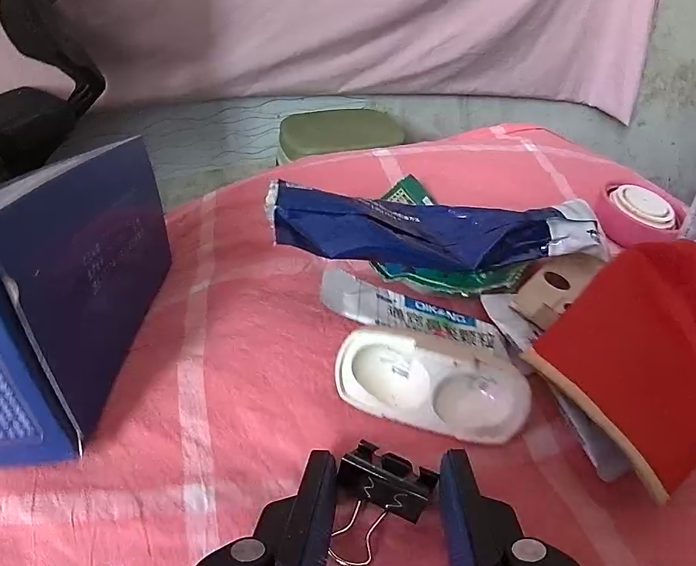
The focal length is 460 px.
The range offset of the blue wrapper located at x=418, y=227 beyond the pink checked tablecloth located at x=62, y=541 is 8.0 cm.
The range offset of the spot at pixel x=399, y=247 beyond the crushed red paper cup located at x=648, y=353 is 5.5 cm.
Between the white plastic tray located at x=433, y=387 and the spot at pixel x=573, y=15, the one that lies farther from the camera is the spot at pixel x=573, y=15.
Of the spot at pixel x=276, y=30 and the black binder clip located at x=385, y=492, the more distant from the viewpoint is the spot at pixel x=276, y=30.
